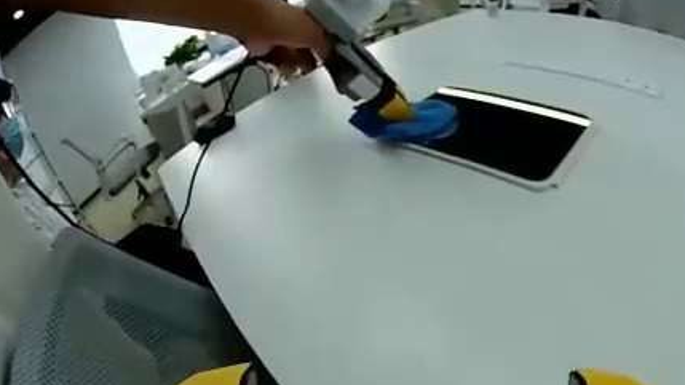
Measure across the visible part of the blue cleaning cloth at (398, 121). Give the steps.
Actual size ≈ 12.6 cm
Edge pixels: (350, 121), (457, 121)
Size in pixels = 457 - 350 = 107 px
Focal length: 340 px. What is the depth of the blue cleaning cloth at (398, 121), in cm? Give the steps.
Depth = focal length * actual size / size in pixels = 340 * 12.6 / 107 = 40.0 cm
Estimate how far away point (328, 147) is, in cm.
42.9
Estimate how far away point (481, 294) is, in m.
0.218
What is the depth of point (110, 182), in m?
1.681
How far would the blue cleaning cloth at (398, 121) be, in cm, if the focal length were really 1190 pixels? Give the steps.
Depth = focal length * actual size / size in pixels = 1190 * 12.6 / 107 = 140.1 cm
